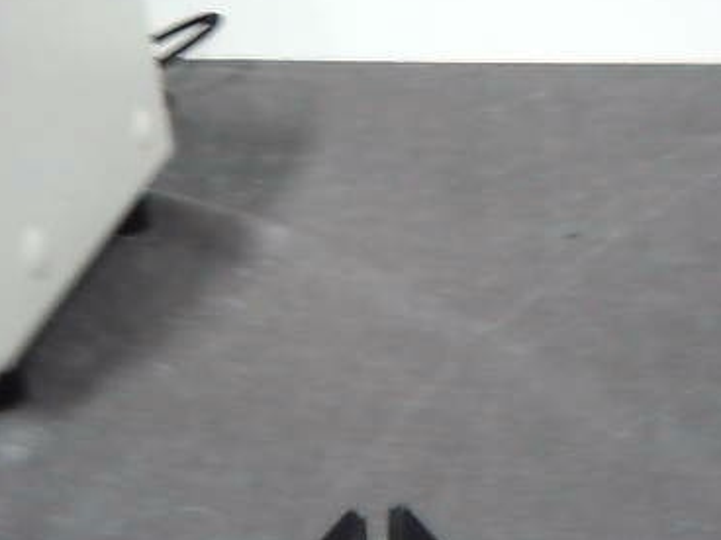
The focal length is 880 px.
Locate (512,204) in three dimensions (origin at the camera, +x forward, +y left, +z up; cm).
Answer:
(47.2, -8.1, 3.5)

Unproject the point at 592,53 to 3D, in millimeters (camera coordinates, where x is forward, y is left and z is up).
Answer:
(658, -170, 158)

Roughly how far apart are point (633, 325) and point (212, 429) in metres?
0.179

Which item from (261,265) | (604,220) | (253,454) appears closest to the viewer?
(253,454)

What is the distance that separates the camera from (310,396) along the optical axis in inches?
13.10

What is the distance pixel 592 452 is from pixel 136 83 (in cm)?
25.9

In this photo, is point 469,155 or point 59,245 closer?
point 59,245

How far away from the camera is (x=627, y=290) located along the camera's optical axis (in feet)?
1.292

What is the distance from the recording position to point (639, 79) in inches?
25.26

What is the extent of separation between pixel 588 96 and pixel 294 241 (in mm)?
277

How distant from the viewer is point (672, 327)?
0.367m

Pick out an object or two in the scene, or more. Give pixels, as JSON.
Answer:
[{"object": "black cable", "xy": [208, 22]}]

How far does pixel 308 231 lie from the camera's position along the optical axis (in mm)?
450

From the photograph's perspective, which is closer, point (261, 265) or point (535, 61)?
point (261, 265)

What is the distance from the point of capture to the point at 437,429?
1.028 feet

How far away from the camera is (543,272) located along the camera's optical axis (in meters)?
0.410

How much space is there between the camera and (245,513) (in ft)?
0.918

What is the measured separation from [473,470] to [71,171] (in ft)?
0.625
